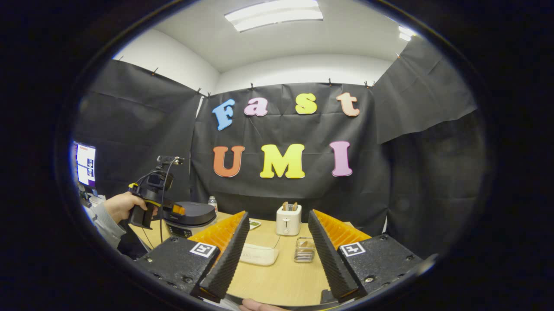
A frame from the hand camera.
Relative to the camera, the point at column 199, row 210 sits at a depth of 0.468 metres.
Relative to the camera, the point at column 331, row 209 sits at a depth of 0.930 metres.
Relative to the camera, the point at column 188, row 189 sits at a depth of 1.083 metres.
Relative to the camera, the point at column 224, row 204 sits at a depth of 1.057 metres.
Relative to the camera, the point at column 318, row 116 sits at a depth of 1.076 metres.
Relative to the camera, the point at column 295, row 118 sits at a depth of 1.112 metres.
